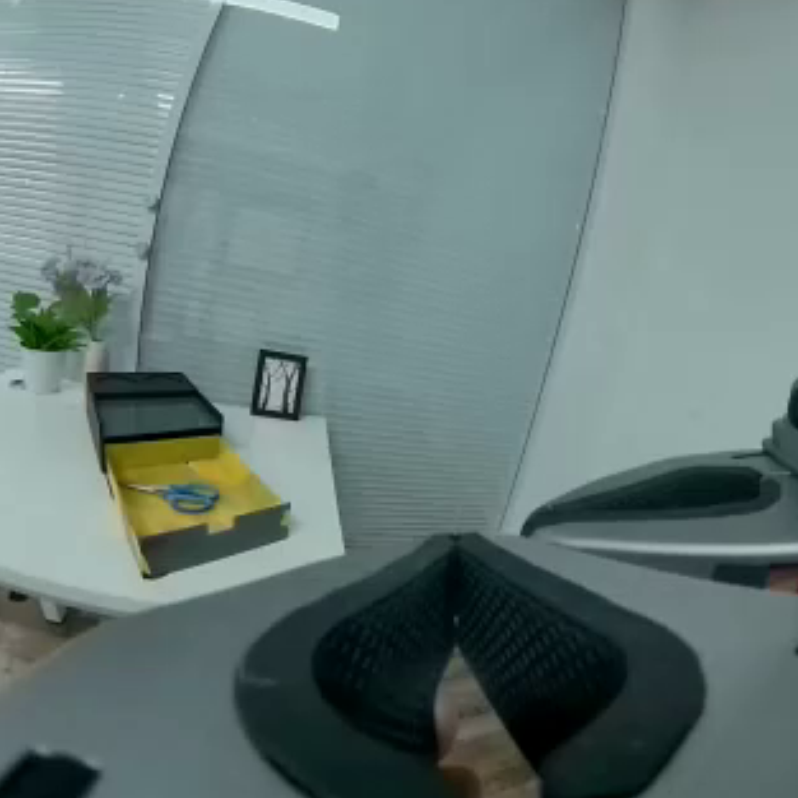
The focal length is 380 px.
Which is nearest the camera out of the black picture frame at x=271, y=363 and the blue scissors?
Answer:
Should be the blue scissors.
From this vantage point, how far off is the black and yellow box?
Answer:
Roughly 51.4 cm.
